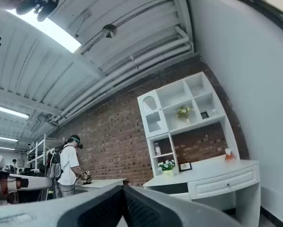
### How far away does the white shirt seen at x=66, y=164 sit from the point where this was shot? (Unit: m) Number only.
1.05

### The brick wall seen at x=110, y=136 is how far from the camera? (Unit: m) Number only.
1.94

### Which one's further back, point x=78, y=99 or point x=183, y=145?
point x=78, y=99

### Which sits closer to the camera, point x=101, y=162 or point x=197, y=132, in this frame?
point x=197, y=132

